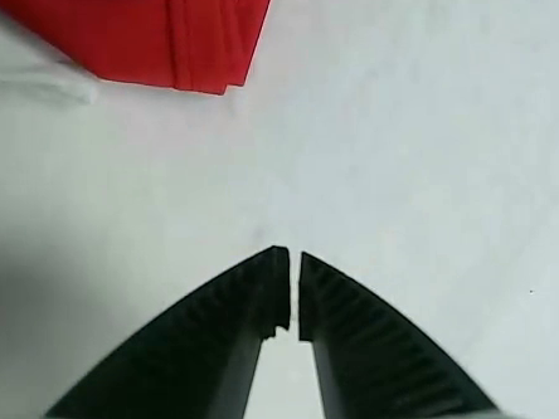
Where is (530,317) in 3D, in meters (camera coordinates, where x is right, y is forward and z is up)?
(0.101, 0.225, -0.044)

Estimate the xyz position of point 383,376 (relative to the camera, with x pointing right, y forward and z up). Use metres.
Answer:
(0.017, 0.092, -0.027)

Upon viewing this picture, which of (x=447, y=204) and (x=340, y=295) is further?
(x=447, y=204)

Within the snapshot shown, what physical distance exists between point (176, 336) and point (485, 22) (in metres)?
0.160

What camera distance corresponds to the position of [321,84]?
7.97 inches

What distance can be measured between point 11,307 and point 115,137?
7.4cm

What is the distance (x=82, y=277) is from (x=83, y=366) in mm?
35

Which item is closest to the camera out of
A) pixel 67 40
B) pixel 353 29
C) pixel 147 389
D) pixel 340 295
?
pixel 147 389

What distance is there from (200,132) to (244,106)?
1.8 cm

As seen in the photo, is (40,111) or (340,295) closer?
(340,295)

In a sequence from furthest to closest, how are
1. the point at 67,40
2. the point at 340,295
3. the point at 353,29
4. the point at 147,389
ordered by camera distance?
the point at 353,29
the point at 67,40
the point at 340,295
the point at 147,389

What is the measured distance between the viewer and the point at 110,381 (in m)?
0.093

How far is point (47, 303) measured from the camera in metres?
0.218

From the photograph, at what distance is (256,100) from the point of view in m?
0.203

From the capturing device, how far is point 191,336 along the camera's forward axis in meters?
0.105

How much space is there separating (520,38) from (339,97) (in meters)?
0.070

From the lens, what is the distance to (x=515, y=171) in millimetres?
211

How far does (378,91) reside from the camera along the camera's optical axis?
0.667 feet

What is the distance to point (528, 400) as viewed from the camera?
23.3 cm

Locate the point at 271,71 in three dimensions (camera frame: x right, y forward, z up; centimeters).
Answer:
(-0.3, 20.1, 4.9)

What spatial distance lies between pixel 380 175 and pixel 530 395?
0.113 meters

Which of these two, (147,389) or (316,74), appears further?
(316,74)

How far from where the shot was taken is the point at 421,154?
209 mm
